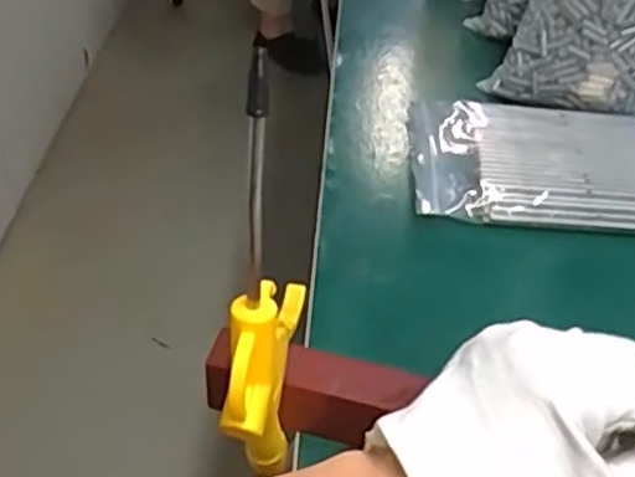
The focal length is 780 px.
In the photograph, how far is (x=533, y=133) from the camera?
591mm

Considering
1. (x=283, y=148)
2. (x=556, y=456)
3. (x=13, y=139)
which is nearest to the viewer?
(x=556, y=456)

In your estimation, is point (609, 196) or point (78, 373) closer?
point (609, 196)

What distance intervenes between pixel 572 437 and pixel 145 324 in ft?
4.805

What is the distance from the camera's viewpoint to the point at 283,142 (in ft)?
6.955

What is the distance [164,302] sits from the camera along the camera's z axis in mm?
1648

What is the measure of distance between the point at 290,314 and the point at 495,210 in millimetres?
184

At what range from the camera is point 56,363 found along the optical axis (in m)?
1.590

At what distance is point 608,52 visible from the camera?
1.965 ft

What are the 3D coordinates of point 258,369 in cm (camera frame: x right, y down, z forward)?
(-2.5, 5.6, 33.4)

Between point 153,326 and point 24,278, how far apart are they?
0.915 feet

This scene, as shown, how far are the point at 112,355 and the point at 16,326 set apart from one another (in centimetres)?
19.9

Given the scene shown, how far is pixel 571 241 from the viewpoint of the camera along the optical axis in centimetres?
56.5

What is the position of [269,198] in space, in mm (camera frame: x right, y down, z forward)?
(-131, -111, 2138)

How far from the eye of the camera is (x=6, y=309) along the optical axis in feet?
5.150

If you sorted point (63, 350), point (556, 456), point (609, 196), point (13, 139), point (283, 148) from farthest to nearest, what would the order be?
point (283, 148) → point (63, 350) → point (13, 139) → point (609, 196) → point (556, 456)

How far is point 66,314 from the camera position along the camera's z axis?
159.9 centimetres

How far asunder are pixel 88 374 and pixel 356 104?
1.142m

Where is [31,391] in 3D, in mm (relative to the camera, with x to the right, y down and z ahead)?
(-576, 309, 1563)

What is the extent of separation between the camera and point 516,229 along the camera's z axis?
558 millimetres

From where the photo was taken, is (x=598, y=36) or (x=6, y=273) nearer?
(x=598, y=36)

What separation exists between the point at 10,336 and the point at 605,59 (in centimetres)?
132.2

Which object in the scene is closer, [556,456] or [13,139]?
[556,456]
